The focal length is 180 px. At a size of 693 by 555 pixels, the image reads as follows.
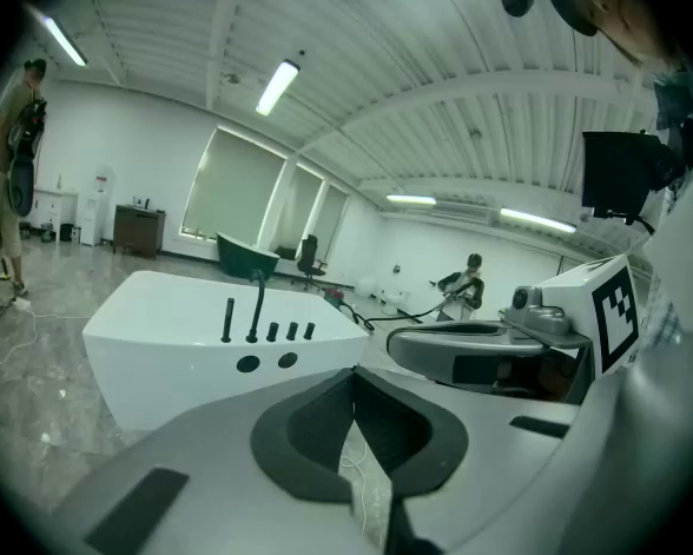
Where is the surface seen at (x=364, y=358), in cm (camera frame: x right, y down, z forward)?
(21.4, 95.5, 197.8)

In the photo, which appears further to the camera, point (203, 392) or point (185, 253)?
point (185, 253)

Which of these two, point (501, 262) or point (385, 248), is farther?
point (385, 248)

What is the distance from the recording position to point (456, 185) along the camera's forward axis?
7.863 feet

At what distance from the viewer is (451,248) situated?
145.83 inches

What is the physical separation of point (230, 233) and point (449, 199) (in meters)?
4.605

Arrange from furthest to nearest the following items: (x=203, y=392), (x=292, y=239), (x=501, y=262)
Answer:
(x=292, y=239) > (x=501, y=262) > (x=203, y=392)

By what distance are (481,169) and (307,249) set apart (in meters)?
3.564

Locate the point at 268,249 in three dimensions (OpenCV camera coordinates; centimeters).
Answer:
(-177.1, -63.8, 380.2)

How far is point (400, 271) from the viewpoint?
4710 millimetres

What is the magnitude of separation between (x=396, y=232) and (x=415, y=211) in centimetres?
84.3

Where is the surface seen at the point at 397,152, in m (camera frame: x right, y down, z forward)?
(0.845, -2.056, 2.507)

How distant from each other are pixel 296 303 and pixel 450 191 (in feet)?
10.887

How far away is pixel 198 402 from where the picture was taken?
570 millimetres

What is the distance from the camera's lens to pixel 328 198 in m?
4.225

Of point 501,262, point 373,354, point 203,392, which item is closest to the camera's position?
point 203,392

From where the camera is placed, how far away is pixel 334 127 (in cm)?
205.3

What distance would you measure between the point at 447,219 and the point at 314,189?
3.150 metres

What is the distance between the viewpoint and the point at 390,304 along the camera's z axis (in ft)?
13.694

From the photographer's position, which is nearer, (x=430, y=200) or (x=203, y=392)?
(x=203, y=392)

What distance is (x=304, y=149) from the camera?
3.031 m

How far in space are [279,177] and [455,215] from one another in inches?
149.83

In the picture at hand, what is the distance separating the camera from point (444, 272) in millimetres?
3803
